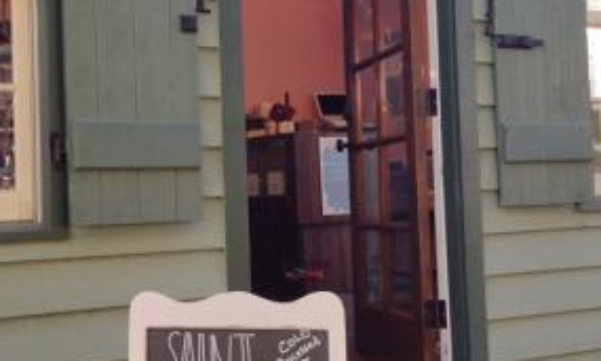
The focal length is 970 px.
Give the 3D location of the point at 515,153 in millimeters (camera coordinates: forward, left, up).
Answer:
(4035, -858, 109)

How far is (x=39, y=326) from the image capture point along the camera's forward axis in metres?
2.88

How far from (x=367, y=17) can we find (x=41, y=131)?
2.13 metres

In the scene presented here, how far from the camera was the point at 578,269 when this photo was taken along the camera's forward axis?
4240 mm

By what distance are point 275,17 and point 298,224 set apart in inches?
96.8

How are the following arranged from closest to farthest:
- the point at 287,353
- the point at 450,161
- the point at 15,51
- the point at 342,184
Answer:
the point at 287,353 < the point at 15,51 < the point at 450,161 < the point at 342,184

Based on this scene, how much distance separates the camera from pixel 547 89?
419 cm

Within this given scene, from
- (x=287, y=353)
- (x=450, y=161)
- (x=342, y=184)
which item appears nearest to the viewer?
(x=287, y=353)

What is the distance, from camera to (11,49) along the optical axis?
9.68ft

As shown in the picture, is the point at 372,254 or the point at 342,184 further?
the point at 342,184

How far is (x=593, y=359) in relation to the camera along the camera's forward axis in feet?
14.0

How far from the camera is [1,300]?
2.81 metres

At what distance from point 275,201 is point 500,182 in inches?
89.6

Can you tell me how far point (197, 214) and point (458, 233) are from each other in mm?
1231

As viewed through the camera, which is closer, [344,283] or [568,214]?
[568,214]

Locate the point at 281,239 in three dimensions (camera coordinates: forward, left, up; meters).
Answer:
(5.98, 0.12, -0.36)

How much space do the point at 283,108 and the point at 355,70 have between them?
6.59 feet

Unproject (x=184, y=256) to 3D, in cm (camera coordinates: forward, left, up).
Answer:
(320, 39, -25)

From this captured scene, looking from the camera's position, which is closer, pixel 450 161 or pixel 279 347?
pixel 279 347

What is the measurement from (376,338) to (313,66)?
3.84 metres

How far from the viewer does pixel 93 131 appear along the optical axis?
2.92m

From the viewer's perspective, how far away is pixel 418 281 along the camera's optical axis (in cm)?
409

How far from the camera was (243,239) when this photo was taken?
3351 millimetres
